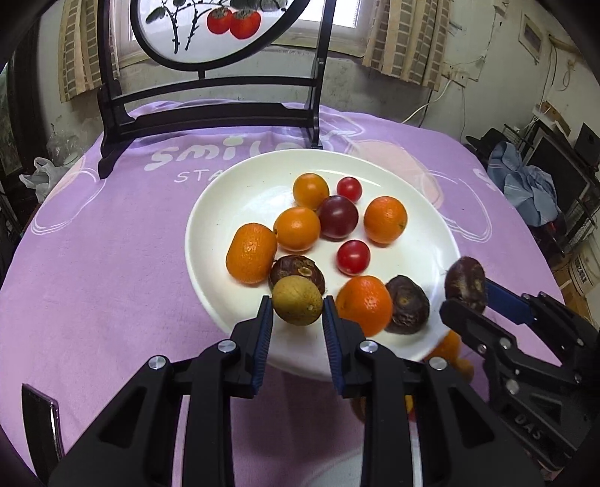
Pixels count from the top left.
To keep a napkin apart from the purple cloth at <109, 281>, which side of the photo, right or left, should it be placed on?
right
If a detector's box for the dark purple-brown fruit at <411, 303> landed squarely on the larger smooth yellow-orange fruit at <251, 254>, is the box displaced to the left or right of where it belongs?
left
